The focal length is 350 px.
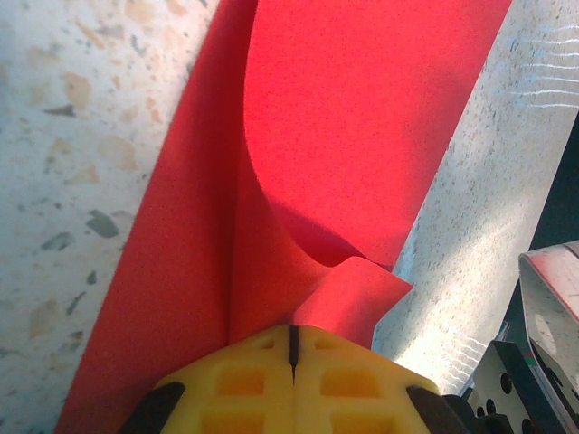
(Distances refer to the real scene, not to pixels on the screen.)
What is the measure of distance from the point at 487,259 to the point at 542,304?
21.7 cm

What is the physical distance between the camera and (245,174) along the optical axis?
0.225 feet

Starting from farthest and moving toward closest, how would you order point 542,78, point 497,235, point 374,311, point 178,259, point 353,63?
point 497,235, point 542,78, point 374,311, point 353,63, point 178,259

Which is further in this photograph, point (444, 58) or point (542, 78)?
point (542, 78)

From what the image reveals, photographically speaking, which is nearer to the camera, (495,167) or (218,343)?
(218,343)

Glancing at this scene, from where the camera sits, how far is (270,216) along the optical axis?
74 mm

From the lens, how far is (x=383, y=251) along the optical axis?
0.418 feet

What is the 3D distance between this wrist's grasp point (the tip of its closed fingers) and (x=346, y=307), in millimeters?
28

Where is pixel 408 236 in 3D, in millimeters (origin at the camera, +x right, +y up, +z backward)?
(48, -8, -141)

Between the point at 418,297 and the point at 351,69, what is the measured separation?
0.418ft

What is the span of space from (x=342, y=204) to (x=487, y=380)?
3.83 inches

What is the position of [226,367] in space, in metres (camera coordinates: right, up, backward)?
(-0.012, -0.030, -0.069)

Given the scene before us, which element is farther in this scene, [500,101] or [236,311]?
[500,101]

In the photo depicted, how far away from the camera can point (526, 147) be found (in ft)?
0.869

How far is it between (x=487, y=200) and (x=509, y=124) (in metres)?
0.047

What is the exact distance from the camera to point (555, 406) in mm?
111

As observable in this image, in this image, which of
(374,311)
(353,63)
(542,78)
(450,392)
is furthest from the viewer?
(450,392)

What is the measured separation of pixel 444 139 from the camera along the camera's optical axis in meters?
0.137

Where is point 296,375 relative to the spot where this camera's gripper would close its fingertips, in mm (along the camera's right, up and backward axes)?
(0, 5, 28)

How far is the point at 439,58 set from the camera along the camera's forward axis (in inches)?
4.48

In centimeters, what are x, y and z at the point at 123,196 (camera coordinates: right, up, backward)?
(-2.4, 0.3, -5.1)

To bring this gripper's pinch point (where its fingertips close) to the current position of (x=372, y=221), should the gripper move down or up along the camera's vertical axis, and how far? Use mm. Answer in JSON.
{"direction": "up", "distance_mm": 33}

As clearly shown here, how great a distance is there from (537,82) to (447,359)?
0.215m

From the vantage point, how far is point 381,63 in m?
0.091

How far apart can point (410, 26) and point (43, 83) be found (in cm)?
9.0

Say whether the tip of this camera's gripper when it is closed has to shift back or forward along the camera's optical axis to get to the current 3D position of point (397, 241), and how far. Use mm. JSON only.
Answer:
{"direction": "forward", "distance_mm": 41}

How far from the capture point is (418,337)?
197mm
